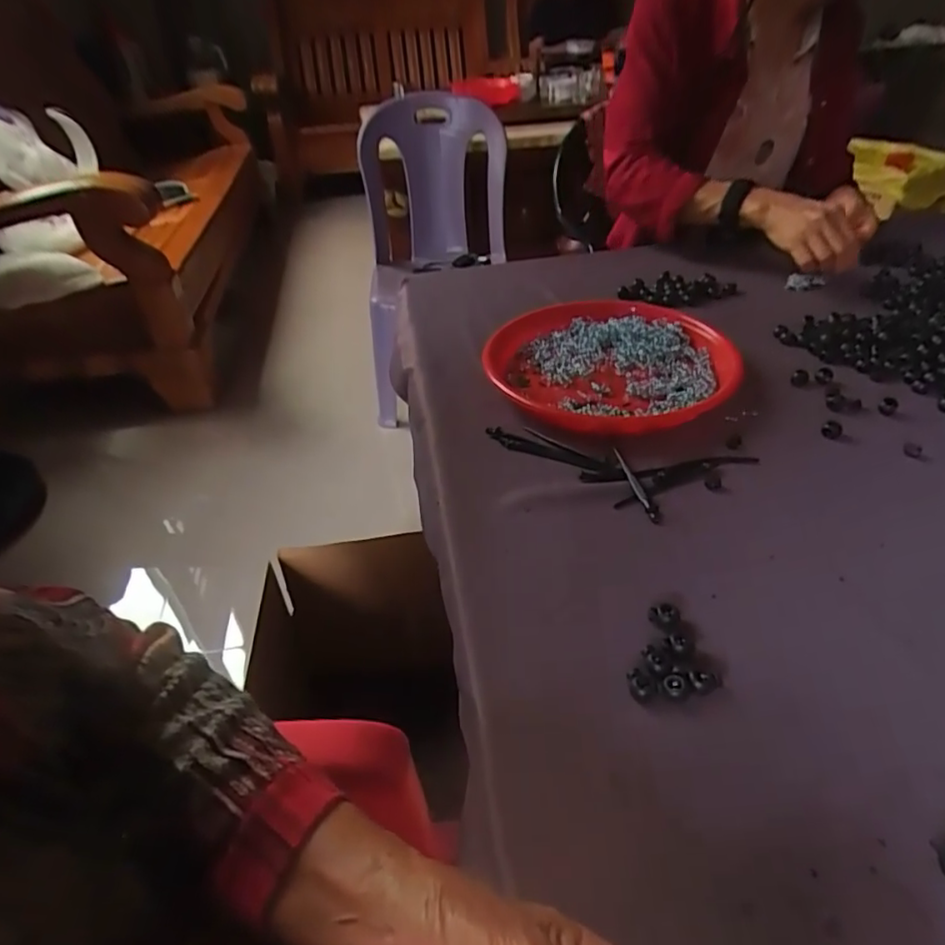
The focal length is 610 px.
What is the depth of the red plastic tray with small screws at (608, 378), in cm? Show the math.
Opposite edges: (481, 363), (742, 363)
Actual size ≈ 27.4 cm
Size in the image = 742 - 481 = 261 px
Distance from the camera = focal length · actual size / size in the image = 610 · 27.4 / 261 = 64.0 cm
